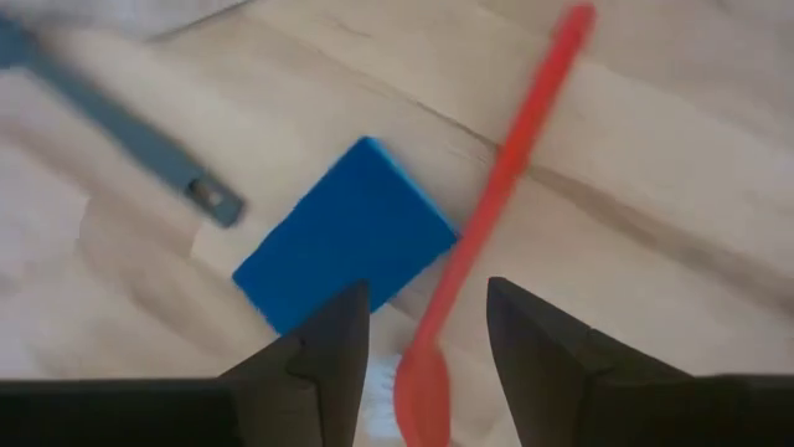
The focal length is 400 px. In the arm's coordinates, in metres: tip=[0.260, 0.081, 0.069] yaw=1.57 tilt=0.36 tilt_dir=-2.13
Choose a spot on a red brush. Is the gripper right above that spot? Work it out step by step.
Red brush: pixel (504, 186)
Spot straight below the gripper: (469, 241)
Error right in the picture ≈ 0.013 m
Error up in the picture ≈ 0.024 m
Picture right, in the arm's axes = (cos(yaw), sin(yaw)) = (cos(1.57), sin(1.57)) = (0.001, 1.000)
Picture up, in the arm's axes = (-sin(yaw), cos(yaw)) = (-1.000, 0.001)
Move = error right × picture right + error up × picture up = 0.013 × (0.001, 1.000) + 0.024 × (-1.000, 0.001) = (-0.024, 0.013) m
Goal = tip + move = (0.260, 0.081) + (-0.024, 0.013) = (0.236, 0.094) m
Length of the move = √((-0.024)² + 0.013²) = 0.027 m
Lined up (within 0.02 m)? 0.027 ≥ 0.02, so no
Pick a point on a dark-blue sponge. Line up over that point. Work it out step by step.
Dark-blue sponge: pixel (344, 236)
Spot straight below the gripper: (469, 241)
Error right in the picture ≈ -0.060 m
Error up in the picture ≈ -0.001 m
Picture right, in the arm's axes = (cos(yaw), sin(yaw)) = (cos(1.57), sin(1.57)) = (0.001, 1.000)
Picture up, in the arm's axes = (-sin(yaw), cos(yaw)) = (-1.000, 0.001)
Move = error right × picture right + error up × picture up = -0.060 × (0.001, 1.000) + (-0.001) × (-1.000, 0.001) = (0.001, -0.060) m
Goal = tip + move = (0.260, 0.081) + (0.001, -0.060) = (0.261, 0.021) m
Length of the move = √(0.001² + (-0.060)²) = 0.060 m
Lined up to begin with (within 0.02 m)? 0.060 ≥ 0.02, so no
